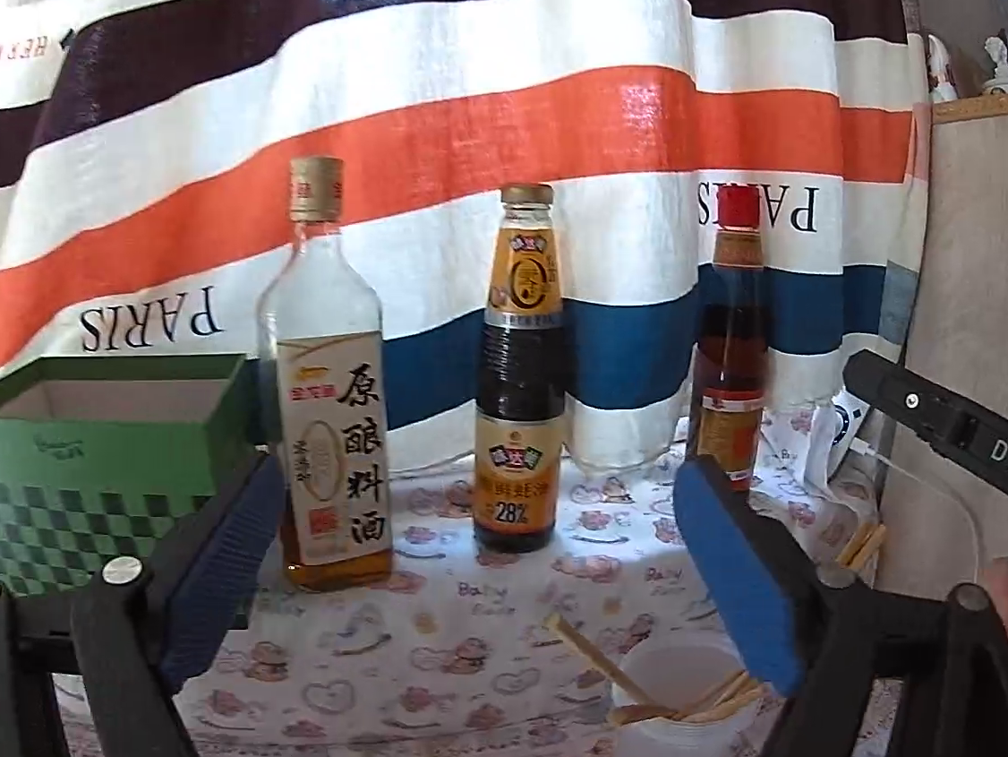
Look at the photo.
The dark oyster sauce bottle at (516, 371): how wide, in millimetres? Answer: It measures about 58 millimetres.
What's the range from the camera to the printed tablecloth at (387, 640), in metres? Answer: The depth is 0.299 metres.
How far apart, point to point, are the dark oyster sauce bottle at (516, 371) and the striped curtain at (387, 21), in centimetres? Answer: 23.0 centimetres or so.
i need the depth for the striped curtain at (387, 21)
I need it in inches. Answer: Estimated at 11.8 inches.
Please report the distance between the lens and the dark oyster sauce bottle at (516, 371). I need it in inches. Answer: The dark oyster sauce bottle at (516, 371) sits about 13.3 inches away.
